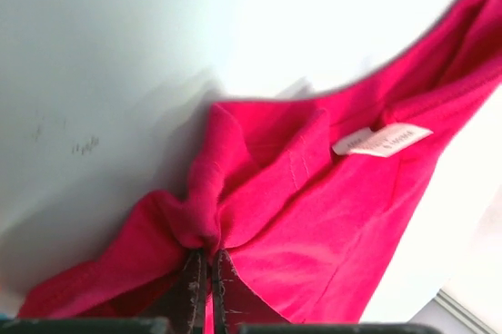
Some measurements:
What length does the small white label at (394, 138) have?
4.8 centimetres.
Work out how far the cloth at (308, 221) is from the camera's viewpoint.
18.5 centimetres.
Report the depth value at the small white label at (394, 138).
16.4 centimetres.
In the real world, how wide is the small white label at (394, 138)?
1.3 centimetres.
